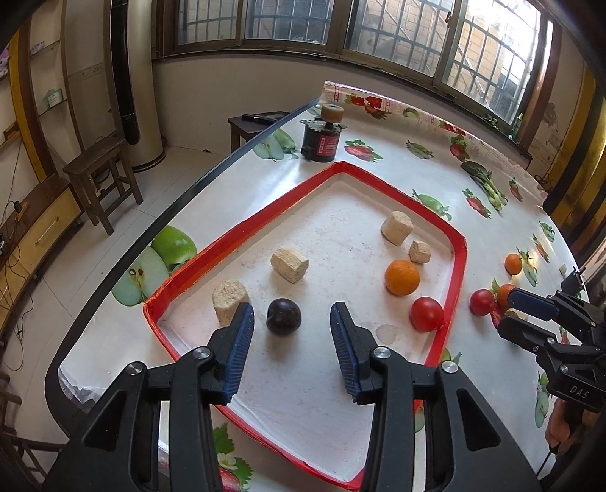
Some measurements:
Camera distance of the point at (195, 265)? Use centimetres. 18 centimetres
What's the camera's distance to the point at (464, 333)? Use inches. 7 inches
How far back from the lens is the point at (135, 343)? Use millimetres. 146 millimetres
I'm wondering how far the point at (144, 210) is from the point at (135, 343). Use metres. 1.42 metres
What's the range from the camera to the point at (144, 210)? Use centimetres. 127 centimetres
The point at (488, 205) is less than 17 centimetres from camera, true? No
